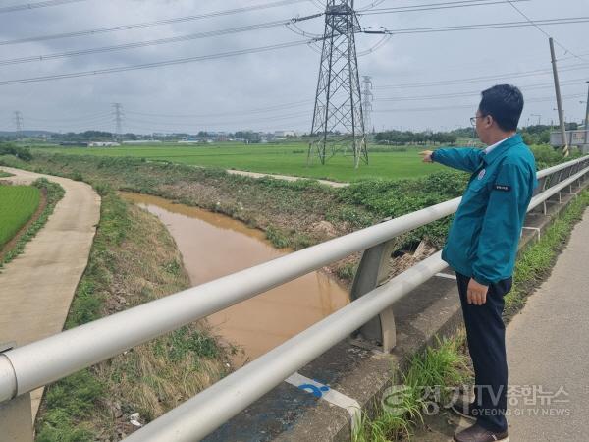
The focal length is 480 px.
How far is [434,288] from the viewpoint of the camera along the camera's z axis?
3982 millimetres

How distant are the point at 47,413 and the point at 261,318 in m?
5.18

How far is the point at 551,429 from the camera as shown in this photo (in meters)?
2.50

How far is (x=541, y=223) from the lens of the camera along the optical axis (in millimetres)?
6668

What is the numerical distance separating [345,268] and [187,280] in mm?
3801

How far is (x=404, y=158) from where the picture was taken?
47.1 meters

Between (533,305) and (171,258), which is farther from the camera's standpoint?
(171,258)

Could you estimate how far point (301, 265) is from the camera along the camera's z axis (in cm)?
201

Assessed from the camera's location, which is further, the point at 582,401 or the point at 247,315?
the point at 247,315

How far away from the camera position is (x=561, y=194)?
9.94 meters

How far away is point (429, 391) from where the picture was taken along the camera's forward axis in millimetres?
2729

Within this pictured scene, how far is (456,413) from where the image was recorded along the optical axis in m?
2.65

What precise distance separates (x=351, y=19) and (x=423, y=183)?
75.9 feet

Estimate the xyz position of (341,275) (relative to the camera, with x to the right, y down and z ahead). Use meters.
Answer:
(1.15, 1.34, 11.76)

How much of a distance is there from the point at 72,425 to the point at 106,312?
329 cm

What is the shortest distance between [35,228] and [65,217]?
224cm

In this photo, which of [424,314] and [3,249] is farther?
[3,249]

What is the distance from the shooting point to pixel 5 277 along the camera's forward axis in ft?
28.6

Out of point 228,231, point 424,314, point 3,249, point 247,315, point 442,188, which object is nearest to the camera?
point 424,314

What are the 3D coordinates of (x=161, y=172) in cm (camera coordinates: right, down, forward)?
(-980, -358, 3509)

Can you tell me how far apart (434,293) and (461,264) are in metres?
1.47

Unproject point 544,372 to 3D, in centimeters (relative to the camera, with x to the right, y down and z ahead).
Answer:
(164, 99, 312)

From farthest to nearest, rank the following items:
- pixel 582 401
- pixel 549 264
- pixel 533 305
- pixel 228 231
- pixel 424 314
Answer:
pixel 228 231 > pixel 549 264 > pixel 533 305 > pixel 424 314 > pixel 582 401
